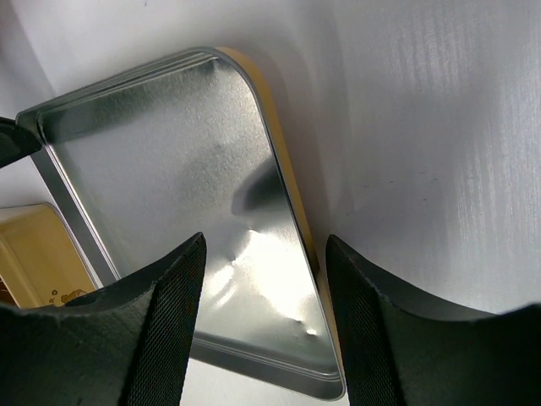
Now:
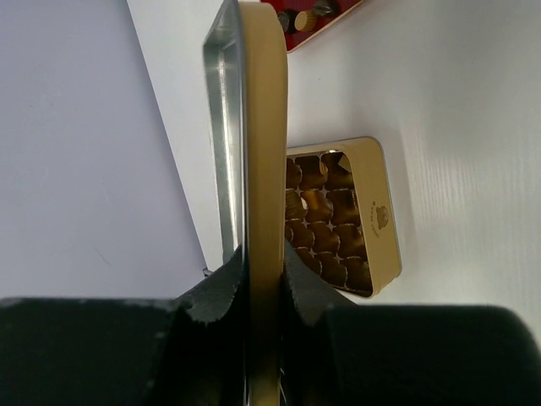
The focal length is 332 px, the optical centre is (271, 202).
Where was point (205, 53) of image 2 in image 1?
out of view
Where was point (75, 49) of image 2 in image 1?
out of view
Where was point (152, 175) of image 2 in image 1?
out of view
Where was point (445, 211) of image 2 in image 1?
hidden
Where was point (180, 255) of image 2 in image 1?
out of view
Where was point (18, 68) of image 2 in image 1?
out of view
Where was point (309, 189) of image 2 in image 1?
out of view
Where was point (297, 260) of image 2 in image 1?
on the gripper
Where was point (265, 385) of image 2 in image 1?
moved
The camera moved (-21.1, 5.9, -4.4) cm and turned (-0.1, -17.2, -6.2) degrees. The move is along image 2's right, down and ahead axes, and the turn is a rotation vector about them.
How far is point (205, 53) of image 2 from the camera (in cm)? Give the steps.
Match in image 1: out of view, so can't triangulate
Depth by eye ≈ 22.5 cm
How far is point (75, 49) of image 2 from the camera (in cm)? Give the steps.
Match in image 1: out of view, so can't triangulate
Depth by eye ≈ 69.7 cm
